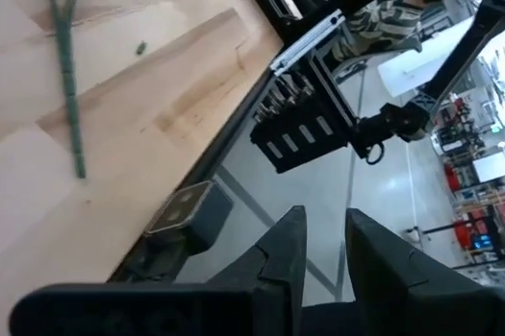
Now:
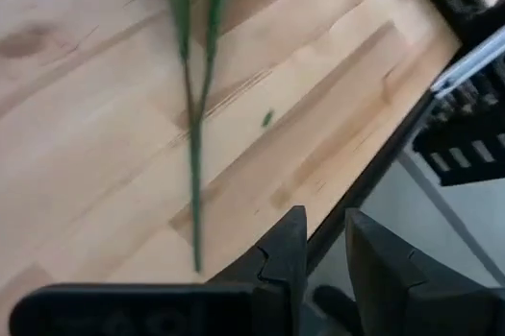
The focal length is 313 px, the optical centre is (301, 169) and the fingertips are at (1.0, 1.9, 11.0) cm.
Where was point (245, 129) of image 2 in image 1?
[120, 50]
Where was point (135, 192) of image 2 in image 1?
out of view
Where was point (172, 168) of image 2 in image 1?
[37, 64]
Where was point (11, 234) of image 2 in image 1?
out of view
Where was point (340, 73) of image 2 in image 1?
[201, 33]
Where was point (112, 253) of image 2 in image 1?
out of view
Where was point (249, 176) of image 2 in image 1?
[129, 95]
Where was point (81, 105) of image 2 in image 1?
out of view
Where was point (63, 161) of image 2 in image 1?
out of view
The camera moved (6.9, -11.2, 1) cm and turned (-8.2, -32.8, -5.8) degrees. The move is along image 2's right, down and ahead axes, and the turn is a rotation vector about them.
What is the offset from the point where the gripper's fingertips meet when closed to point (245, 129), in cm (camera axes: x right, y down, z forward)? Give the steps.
Match in image 1: (120, 50)
Lens distortion: small
Without the rotation = (120, 50) rotated by (8.2, 32.8, 5.8) degrees = (325, 6)
Shift in y = 6 − 129 = -123 px
Pixels from centre = 6 − 169 = -163 px
Depth = (focal length × move down − pixels from centre × move ahead) / shift = (313 × (-11.2) − (-163) × 1) / (-123) = (-3505.6 − (-163)) / (-123) = -3342.6 / (-123) = 27.2 cm
Right of the camera = (x − centre x) × depth / focal length = (245 − 301) × 27.2 / 313 = -4.9 cm
Down from the camera = (y − centre y) × depth / focal length = (129 − 169) × 27.2 / 313 = -3.5 cm
Offset = (right, down, depth) − fingertips = (-4.9, -3.5, 27.2) − (1.0, 1.9, 11.0) = (-5.9, -5.4, 16.2) cm
Between the fingers? no
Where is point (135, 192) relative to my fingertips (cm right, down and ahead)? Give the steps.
Match in image 1: out of view, so can't triangulate
Depth by eye ≈ 22.7 cm
Right of the camera ≈ -12.2 cm
Down from the camera ≈ 1.7 cm
Offset = (right, down, depth) − fingertips = (-12.2, 1.7, 22.7) − (1.0, 1.9, 11.0) = (-13.2, -0.2, 11.7) cm
Between the fingers? no
